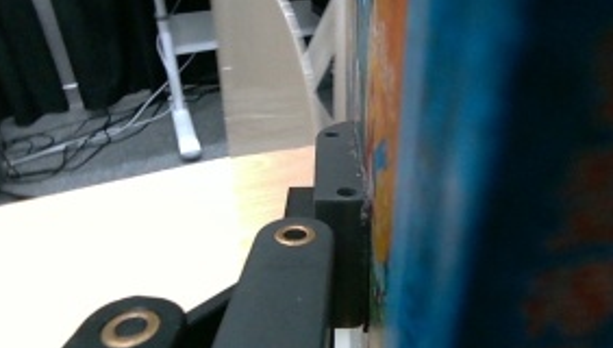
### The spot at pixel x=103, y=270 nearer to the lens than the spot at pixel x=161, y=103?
Yes

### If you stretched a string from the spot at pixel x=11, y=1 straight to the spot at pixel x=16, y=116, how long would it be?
~1.3 feet

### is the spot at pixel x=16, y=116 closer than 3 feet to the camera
No

